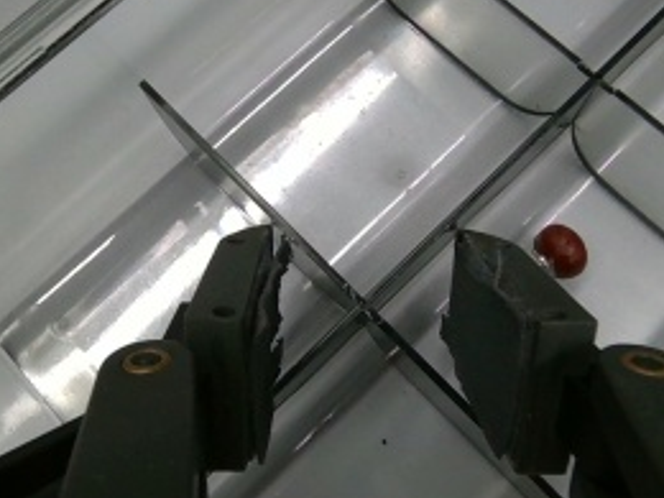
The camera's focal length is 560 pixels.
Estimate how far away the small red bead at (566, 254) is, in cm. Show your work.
True size ≈ 1.0 cm
Edge pixels: (545, 229), (580, 270)
Size in the image = √((580 - 545)² + (270 - 229)²) = 54 px
Depth = focal length · true size / size in the image = 560 · 1.0 / 54 = 10.4 cm
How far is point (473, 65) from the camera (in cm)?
12.8
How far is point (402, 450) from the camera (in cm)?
11.0
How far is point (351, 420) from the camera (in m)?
0.111
